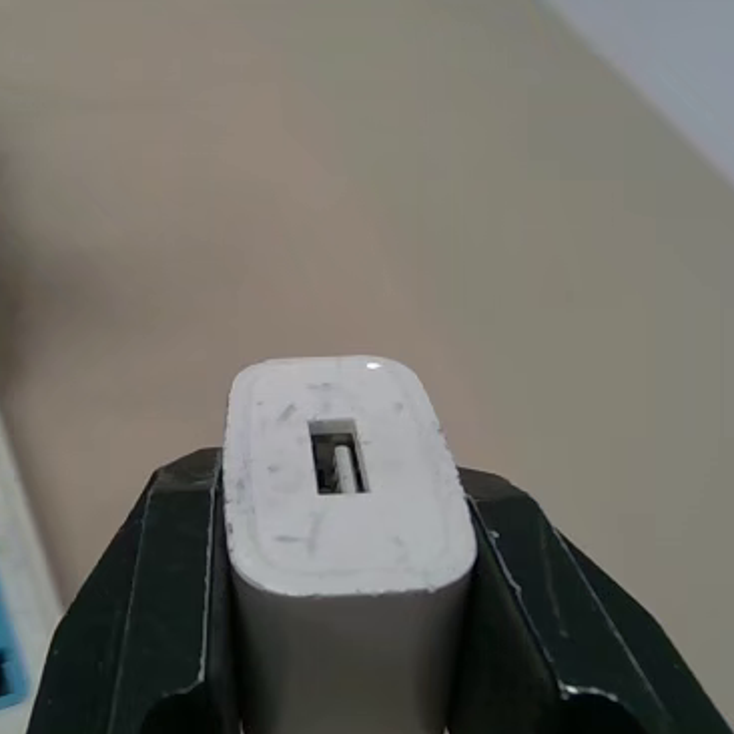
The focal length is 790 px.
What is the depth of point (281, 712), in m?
0.075
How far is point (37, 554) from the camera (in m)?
0.188
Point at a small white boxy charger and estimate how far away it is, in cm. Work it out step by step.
Pixel: (347, 520)
Opposite edges: (239, 604), (468, 581)
Apparent size = √((468 - 239)² + (604 - 581)²) = 230 px
Real size ≈ 2.0 cm
Depth = focal length · real size / apparent size = 790 · 2.0 / 230 = 6.9 cm
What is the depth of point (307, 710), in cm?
7.5
